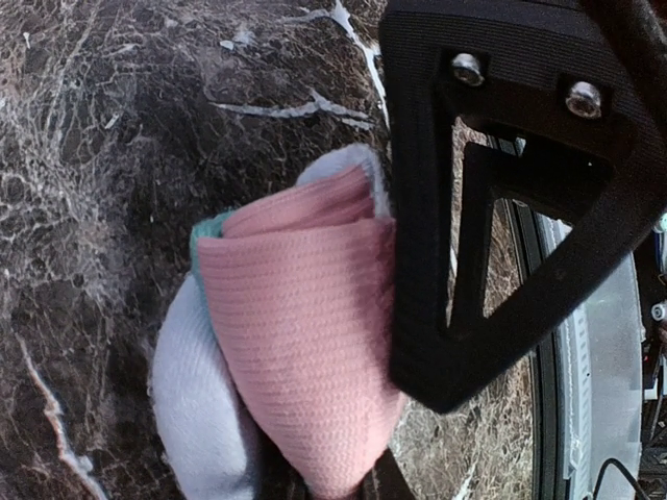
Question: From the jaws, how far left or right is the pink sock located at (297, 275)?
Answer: left 7 millimetres

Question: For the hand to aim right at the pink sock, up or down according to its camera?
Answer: up

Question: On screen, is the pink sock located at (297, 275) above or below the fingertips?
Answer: above

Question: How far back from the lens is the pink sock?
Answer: 66 millimetres

